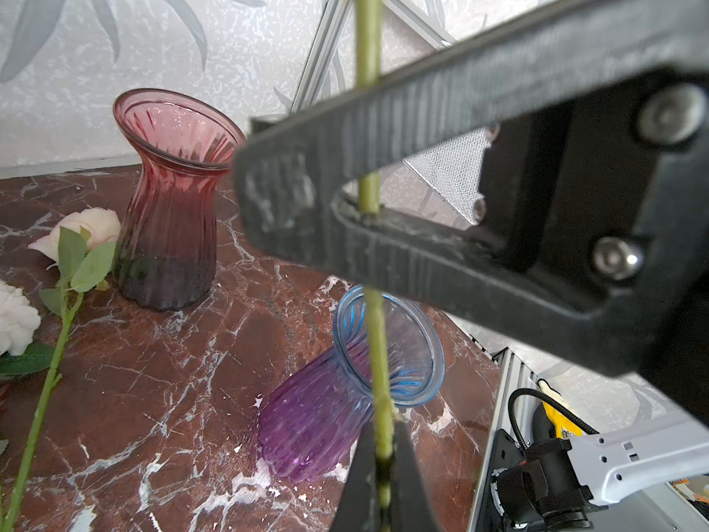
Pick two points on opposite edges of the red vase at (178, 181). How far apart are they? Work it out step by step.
Actual size ≈ 22.0 cm
Opposite edges: (178, 308), (179, 93)
Size in the image = √((179 - 178)² + (308 - 93)²) = 215 px
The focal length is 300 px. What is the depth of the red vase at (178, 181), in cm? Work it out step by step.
Distance = focal length · actual size / size in the image = 300 · 22.0 / 215 = 30.7 cm
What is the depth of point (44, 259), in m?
0.34
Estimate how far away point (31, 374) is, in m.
0.28
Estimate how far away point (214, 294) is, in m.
0.42
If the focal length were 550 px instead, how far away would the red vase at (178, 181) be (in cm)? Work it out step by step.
Distance = focal length · actual size / size in the image = 550 · 22.0 / 215 = 56.3 cm
